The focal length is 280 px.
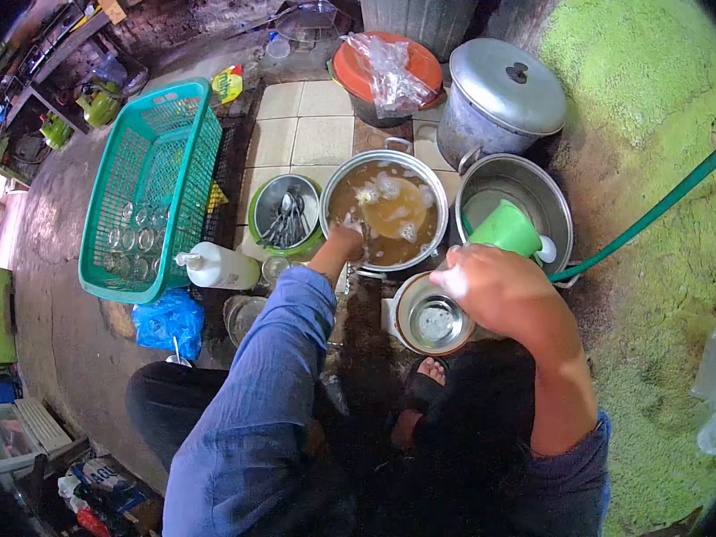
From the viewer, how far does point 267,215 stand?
73.3 cm

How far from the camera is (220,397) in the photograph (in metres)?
0.217

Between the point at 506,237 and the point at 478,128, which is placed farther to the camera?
the point at 478,128

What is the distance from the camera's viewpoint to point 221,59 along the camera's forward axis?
827 mm

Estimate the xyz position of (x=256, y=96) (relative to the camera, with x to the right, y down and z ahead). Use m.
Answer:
(-0.383, -0.636, 0.829)

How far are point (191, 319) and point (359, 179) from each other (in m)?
0.583

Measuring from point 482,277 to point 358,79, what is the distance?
63.9 cm

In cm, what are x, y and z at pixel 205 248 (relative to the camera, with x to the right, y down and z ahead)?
(-35.1, -4.4, 56.5)

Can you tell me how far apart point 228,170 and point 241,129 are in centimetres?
18.5

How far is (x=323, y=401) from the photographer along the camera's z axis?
0.669 meters

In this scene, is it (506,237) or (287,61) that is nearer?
(506,237)

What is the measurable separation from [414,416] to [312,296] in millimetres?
368

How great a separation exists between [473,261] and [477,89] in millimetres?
471

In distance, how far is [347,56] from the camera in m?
0.589

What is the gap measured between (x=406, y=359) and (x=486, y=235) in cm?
39.4

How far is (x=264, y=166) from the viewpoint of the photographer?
2.739ft

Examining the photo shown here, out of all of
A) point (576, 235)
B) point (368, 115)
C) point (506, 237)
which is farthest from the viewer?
point (368, 115)

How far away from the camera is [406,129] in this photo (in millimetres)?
833

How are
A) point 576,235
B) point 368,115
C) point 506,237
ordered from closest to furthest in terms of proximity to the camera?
point 506,237, point 576,235, point 368,115

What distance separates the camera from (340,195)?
65.5 cm

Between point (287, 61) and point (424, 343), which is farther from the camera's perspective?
point (287, 61)

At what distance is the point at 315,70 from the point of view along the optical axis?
2.746ft

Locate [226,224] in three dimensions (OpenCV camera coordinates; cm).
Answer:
(-39.1, -12.8, 74.9)
